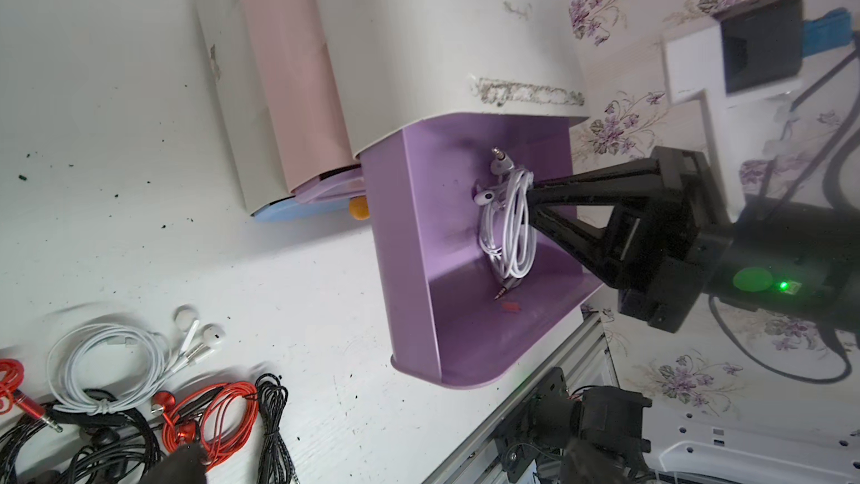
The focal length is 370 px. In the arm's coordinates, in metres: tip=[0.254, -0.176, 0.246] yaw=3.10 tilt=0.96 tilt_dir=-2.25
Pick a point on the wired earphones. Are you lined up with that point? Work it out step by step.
Wired earphones: at (509, 231)
Spot straight below the gripper: (173, 388)
Gap right in the image ≈ 0.182 m
Gap up in the image ≈ 0.106 m
Image right, in the arm's axes = (cos(yaw), sin(yaw)) = (cos(3.10), sin(3.10)) = (-0.999, 0.042)
Image up, in the arm's axes = (-sin(yaw), cos(yaw)) = (-0.042, -0.999)
Move = gap right × image right + gap up × image up = 0.182 × (-0.999, 0.042) + 0.106 × (-0.042, -0.999) = (-0.186, -0.098) m
Target = tip + move = (0.254, -0.176) + (-0.186, -0.098) = (0.068, -0.274) m
Distance to move = √((-0.186)² + (-0.098)²) = 0.210 m
Lined up (within 0.02 m)? 0.210 ≥ 0.02, so no
